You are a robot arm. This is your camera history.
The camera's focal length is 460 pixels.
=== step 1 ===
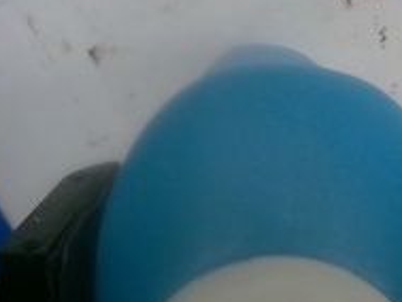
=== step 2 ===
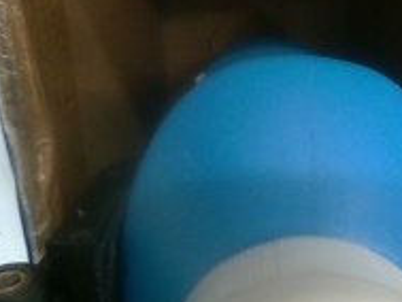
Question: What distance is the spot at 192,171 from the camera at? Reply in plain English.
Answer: It's 0.073 metres away.

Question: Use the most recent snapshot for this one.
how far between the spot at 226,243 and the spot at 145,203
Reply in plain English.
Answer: Looks like 0.016 metres.

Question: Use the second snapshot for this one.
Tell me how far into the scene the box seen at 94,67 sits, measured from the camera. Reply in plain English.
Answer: It's 0.117 metres away.

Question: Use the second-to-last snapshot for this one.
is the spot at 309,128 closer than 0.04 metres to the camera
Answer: no

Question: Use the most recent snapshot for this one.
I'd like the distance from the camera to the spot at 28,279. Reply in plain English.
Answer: The camera is 0.069 metres from the spot at 28,279.

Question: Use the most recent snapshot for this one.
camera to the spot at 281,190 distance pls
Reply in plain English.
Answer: The spot at 281,190 sits about 0.069 metres away.

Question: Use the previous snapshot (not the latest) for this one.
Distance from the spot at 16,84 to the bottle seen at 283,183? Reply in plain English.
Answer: Somewhere around 0.191 metres.

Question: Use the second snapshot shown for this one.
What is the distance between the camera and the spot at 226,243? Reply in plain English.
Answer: Somewhere near 0.068 metres.

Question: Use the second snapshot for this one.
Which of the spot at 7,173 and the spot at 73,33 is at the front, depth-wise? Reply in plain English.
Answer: It's the spot at 73,33.

